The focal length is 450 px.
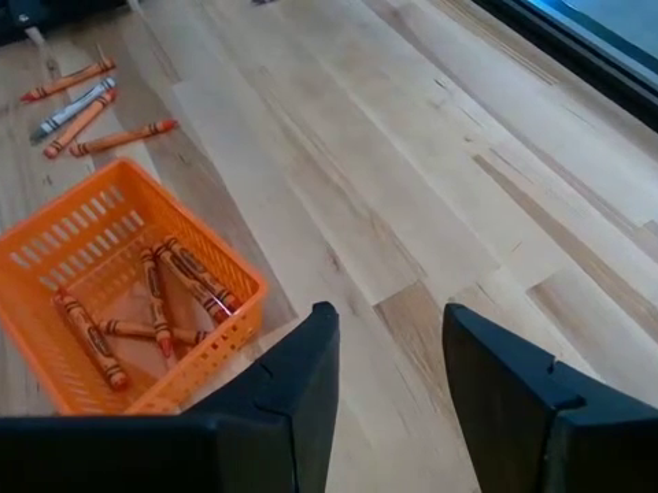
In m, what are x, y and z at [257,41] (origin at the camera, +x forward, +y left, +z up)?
(0.457, 0.073, 0.209)

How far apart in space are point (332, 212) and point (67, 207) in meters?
0.175

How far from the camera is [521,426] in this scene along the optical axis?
0.065 m

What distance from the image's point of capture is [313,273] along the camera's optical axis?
0.308 m

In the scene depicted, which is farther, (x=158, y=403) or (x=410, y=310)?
(x=410, y=310)

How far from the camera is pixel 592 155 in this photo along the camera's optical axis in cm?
33.5

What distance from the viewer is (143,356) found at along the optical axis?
0.934 ft

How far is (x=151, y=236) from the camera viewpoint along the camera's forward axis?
0.332m

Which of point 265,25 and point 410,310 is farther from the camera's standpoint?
point 265,25

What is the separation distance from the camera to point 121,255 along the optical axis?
326mm

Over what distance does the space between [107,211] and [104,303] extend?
6.3 cm

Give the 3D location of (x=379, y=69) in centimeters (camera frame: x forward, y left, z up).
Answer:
(41.5, -4.8, 16.7)

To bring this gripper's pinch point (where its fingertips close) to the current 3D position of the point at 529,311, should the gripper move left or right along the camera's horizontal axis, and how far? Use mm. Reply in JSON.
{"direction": "right", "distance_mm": 111}

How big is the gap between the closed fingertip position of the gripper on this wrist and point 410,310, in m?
0.182

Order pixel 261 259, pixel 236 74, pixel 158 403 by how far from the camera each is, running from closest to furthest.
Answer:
1. pixel 158 403
2. pixel 261 259
3. pixel 236 74

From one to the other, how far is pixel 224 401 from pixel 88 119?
1.411 ft

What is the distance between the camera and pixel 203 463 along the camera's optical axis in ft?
0.117

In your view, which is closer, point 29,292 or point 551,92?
point 29,292

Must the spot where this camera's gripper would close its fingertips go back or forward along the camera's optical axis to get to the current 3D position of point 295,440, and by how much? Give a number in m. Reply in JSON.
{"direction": "back", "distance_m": 0.050}

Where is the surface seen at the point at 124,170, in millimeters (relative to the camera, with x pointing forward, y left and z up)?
(303, 136, 51)

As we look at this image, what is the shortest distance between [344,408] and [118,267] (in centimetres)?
18.8

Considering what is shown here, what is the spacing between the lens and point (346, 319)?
287 mm

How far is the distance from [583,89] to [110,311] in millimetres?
417

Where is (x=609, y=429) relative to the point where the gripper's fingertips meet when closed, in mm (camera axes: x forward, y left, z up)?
(-62, -14, -2)

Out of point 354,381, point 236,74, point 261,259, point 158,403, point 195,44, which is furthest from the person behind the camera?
point 195,44

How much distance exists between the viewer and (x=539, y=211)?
0.314 meters

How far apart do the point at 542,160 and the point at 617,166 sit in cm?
5.6
